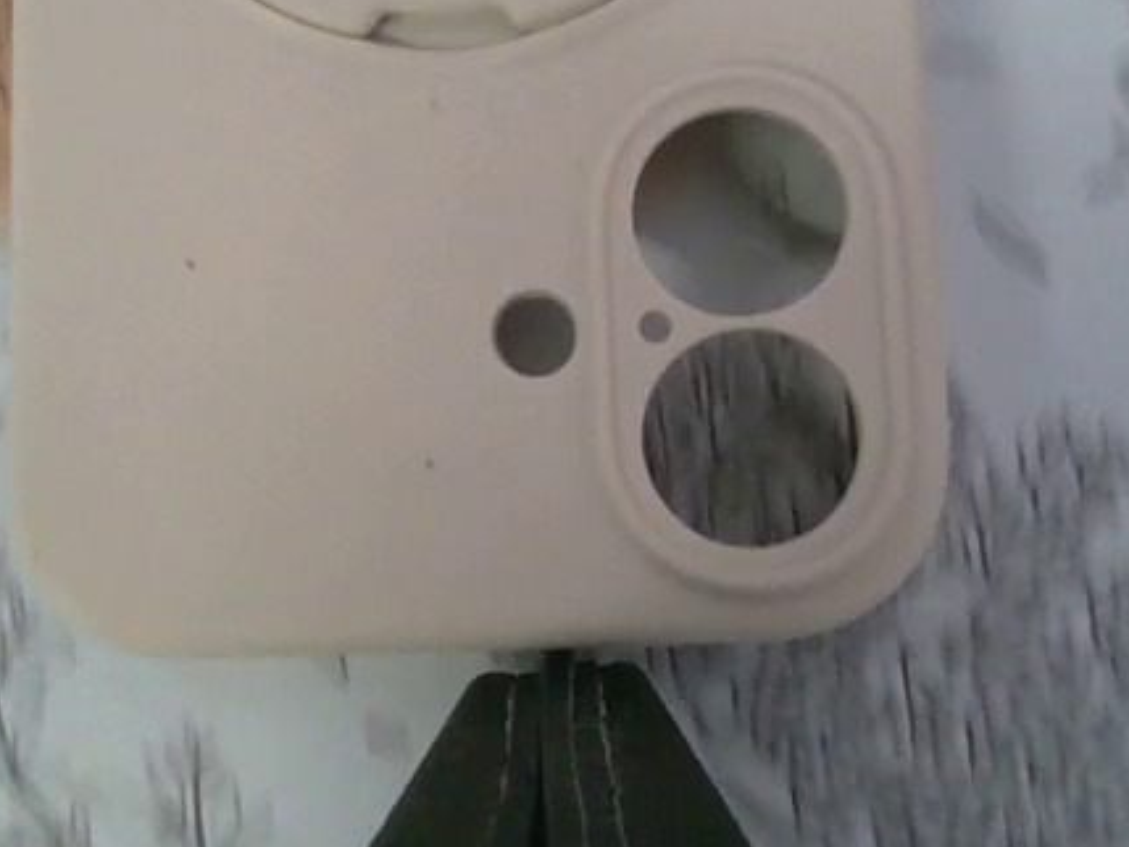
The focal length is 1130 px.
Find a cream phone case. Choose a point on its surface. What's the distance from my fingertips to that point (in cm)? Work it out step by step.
Where the fingertips would meet: pixel (567, 733), depth ≈ 9.5 cm
Cream phone case: pixel (451, 217), depth ≈ 8.9 cm
Forward = object depth - fingertip depth = 8.9 - 9.5 = -0.6 cm
Right of the fingertips ≈ -0.9 cm
Down from the fingertips ≈ -4.3 cm
Total distance = √(forward² + right² + down²) = √((-0.6)² + (-0.9)² + (-4.3)²) = 4.4 cm
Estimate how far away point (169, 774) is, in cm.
9.9
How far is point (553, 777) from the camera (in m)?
0.075
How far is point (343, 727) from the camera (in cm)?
9.9
